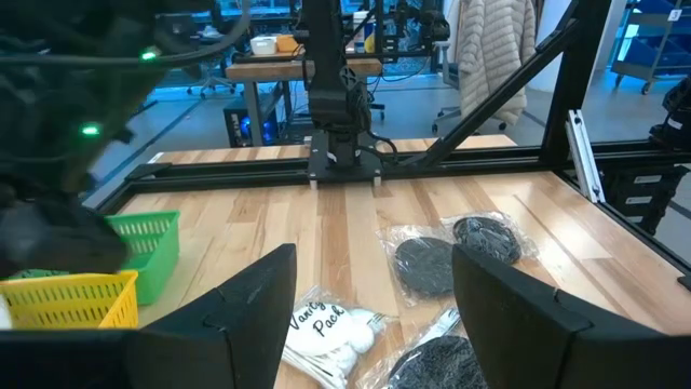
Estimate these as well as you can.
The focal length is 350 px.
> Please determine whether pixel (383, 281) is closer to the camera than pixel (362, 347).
No.
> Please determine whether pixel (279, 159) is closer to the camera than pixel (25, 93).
No.
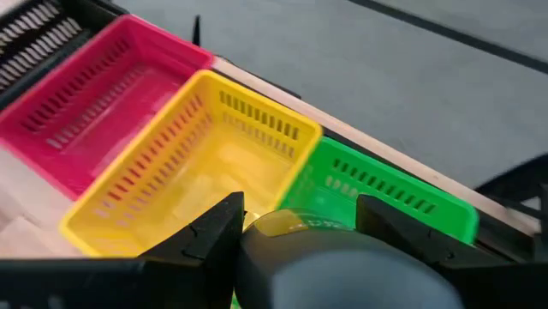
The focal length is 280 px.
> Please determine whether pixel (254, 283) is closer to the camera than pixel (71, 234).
Yes.
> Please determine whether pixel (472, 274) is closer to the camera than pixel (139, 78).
Yes.
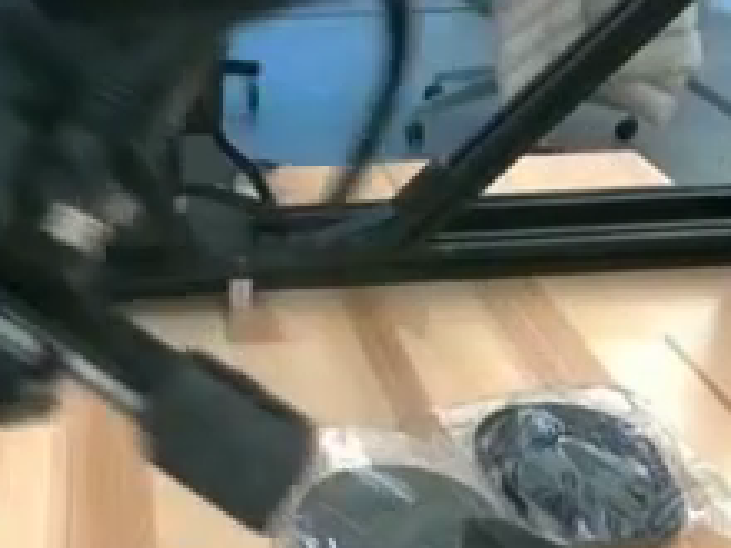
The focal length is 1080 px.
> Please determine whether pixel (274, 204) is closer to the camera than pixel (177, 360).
No.
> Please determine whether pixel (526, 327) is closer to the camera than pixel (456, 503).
No.
